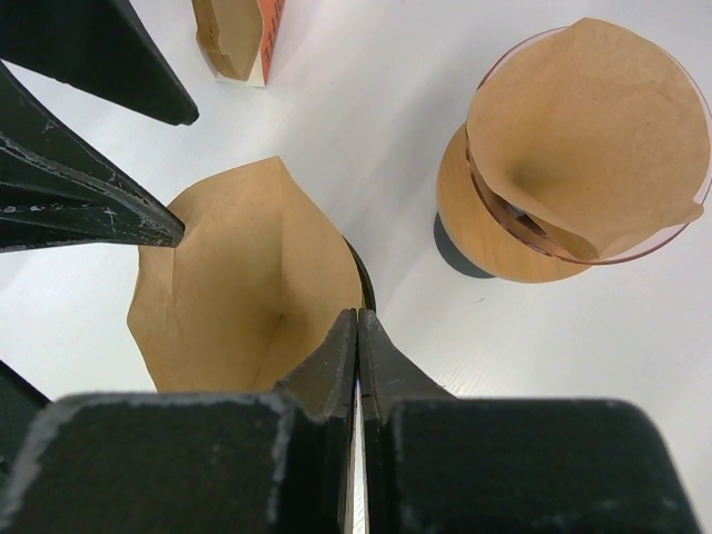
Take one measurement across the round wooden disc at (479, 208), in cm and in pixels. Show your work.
Real span ~ 9.7 cm
Edges: (440, 164), (544, 281)
Span in the image = sqrt((544 - 440)**2 + (281 - 164)**2) = 157 px
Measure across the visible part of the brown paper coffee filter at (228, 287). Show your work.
Real span ~ 10.2 cm
Edges: (144, 356), (321, 213)
Span in the image = sqrt((321 - 144)**2 + (356 - 213)**2) = 228 px
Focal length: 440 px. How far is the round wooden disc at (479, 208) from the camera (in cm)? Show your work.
Distance = focal length * real span / span in the image = 440 * 9.7 / 157 = 27.2 cm
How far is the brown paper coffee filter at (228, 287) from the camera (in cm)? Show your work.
Distance = focal length * real span / span in the image = 440 * 10.2 / 228 = 19.7 cm
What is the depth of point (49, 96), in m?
0.45
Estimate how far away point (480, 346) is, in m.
0.40
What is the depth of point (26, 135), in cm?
11.2
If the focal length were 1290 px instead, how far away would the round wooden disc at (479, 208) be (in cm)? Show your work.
Distance = focal length * real span / span in the image = 1290 * 9.7 / 157 = 79.7 cm
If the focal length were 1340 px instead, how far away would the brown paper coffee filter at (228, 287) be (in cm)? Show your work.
Distance = focal length * real span / span in the image = 1340 * 10.2 / 228 = 59.9 cm
